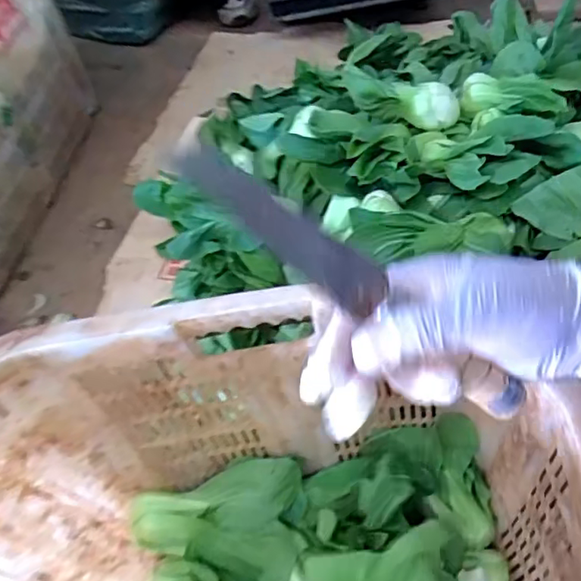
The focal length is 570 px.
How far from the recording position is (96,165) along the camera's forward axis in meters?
1.11

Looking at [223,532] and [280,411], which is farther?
[223,532]

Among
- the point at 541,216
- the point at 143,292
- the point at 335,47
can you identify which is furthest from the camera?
the point at 335,47

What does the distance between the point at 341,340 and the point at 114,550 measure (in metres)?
0.48

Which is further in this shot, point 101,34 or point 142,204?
point 101,34

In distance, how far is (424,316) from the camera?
0.24 meters

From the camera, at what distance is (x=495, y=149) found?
0.55 metres

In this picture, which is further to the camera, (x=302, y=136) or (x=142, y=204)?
(x=142, y=204)

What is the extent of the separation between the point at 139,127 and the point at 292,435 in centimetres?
75.5

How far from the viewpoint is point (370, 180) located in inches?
23.75

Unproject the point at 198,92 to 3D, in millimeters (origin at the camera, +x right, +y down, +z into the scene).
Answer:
(-178, -404, 1187)

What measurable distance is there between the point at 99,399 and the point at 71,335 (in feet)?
0.30

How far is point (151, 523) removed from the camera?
2.092ft

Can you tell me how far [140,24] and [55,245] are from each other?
1.911 ft

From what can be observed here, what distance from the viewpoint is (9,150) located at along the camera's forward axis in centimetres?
95.1

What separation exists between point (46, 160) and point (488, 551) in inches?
35.59

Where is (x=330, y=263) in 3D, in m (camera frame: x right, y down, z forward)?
(0.020, -0.013, 0.264)

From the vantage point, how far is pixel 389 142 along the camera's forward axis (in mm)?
621

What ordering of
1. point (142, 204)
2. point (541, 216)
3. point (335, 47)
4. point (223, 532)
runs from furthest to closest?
point (335, 47), point (142, 204), point (223, 532), point (541, 216)

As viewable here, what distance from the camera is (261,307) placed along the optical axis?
466mm

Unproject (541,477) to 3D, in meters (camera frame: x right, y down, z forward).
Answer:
(0.204, 0.152, 0.448)

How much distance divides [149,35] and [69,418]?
1.04 m

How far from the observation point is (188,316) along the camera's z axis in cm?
46.8
